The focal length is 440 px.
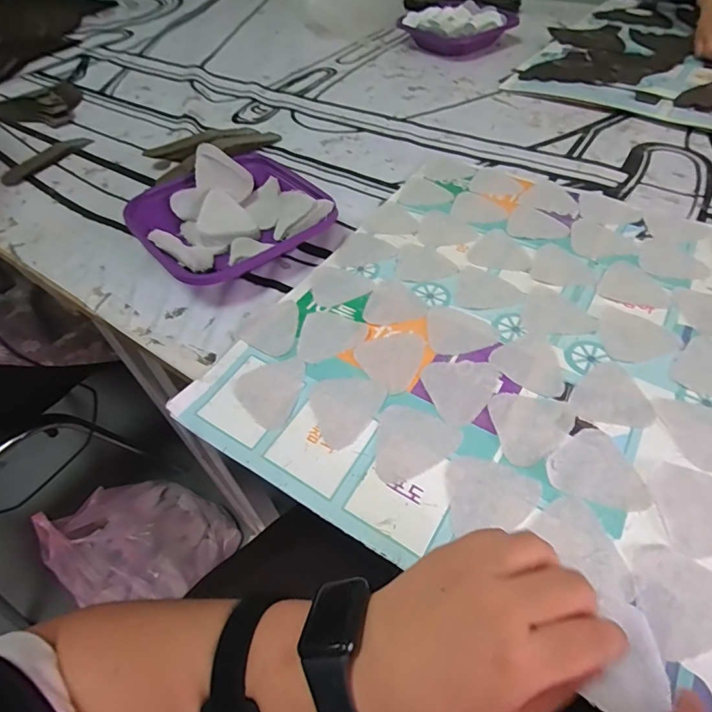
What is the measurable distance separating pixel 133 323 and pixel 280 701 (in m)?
0.333

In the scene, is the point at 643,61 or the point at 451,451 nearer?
the point at 451,451

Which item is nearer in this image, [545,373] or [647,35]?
[545,373]

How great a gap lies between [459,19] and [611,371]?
2.409 ft

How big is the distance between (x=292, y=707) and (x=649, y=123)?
754 millimetres

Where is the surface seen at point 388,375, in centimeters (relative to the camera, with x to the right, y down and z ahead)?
(2.7, 1.6, 36.2)

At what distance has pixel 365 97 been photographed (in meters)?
0.712

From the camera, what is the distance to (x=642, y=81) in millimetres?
651

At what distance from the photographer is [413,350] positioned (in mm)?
379

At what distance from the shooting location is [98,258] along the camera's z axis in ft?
1.635

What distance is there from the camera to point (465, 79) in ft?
2.401

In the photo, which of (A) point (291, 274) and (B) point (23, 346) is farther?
(B) point (23, 346)

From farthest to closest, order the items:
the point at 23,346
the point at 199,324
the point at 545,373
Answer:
the point at 23,346 → the point at 199,324 → the point at 545,373

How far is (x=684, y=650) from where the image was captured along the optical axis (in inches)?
9.50

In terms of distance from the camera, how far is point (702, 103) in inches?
23.66

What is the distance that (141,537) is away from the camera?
2.747 ft

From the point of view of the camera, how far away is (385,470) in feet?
1.033

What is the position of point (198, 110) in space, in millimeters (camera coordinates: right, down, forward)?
(-258, -403, 728)

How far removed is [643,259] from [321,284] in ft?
1.042

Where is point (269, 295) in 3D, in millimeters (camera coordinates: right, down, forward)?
(-85, -60, 437)

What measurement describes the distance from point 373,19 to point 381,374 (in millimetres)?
880

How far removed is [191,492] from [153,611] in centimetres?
80.6

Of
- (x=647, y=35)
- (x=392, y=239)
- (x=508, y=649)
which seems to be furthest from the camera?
(x=647, y=35)
